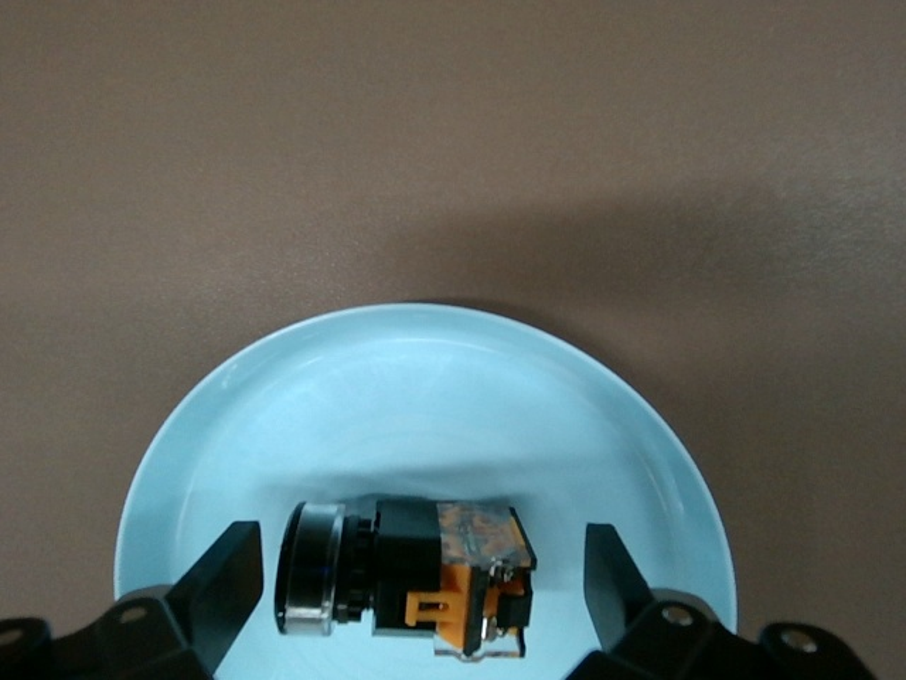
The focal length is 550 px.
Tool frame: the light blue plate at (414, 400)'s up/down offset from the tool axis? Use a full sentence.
According to the wrist camera, the light blue plate at (414, 400) sits relative to the claw's center line at 1.8 inches up.
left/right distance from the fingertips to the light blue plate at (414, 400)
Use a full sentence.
For the fingers to line up with the light blue plate at (414, 400), the hand should shift 0.1 inches left.
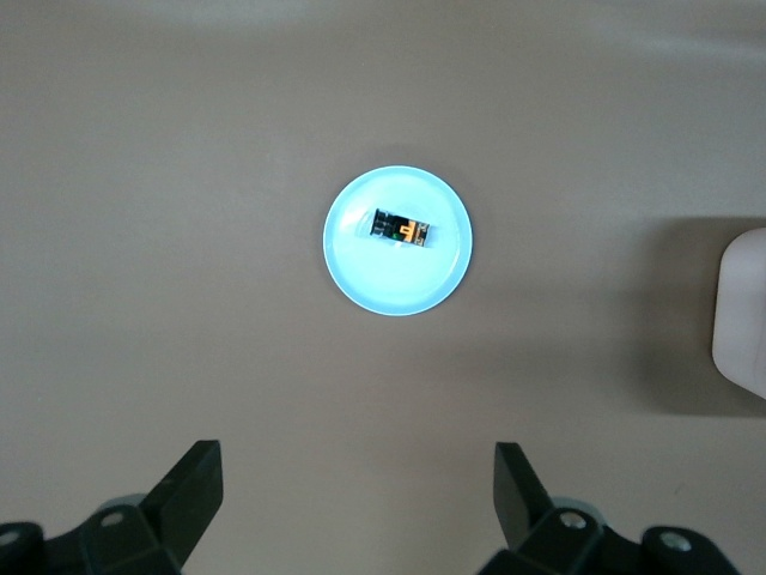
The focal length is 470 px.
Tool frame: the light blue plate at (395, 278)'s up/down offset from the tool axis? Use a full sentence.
According to the wrist camera, the light blue plate at (395, 278) sits relative to the claw's center line at 1.7 inches up.
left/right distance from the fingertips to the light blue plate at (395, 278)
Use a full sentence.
For the fingers to line up with the light blue plate at (395, 278), the hand should shift 0.8 inches right.
